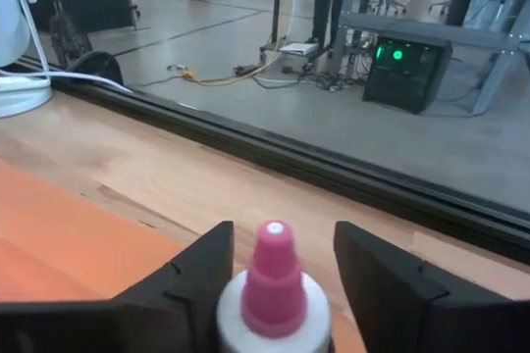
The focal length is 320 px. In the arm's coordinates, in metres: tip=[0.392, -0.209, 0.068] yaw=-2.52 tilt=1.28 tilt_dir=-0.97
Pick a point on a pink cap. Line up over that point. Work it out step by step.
Pink cap: at (273, 284)
Where the gripper would land: (262, 348)
Error right in the picture ≈ -0.008 m (as if seen from straight overhead; perspective puts the point's pixel right of the landing spot)
Error up in the picture ≈ -0.037 m (as if seen from straight overhead; perspective puts the point's pixel above the landing spot)
Picture right, in the arm's axes = (cos(yaw), sin(yaw)) = (cos(-2.52), sin(-2.52)) = (-0.813, -0.582)
Picture up, in the arm's axes = (-sin(yaw), cos(yaw)) = (0.582, -0.813)
Move = error right × picture right + error up × picture up = -0.008 × (-0.813, -0.582) + (-0.037) × (0.582, -0.813) = (-0.015, 0.035) m
New position = tip + move = (0.392, -0.209) + (-0.015, 0.035) = (0.377, -0.174) m
Length of the move = √((-0.015)² + 0.035²) = 0.038 m
Lined up before moving (within 0.02 m)? 0.038 ≥ 0.02, so no
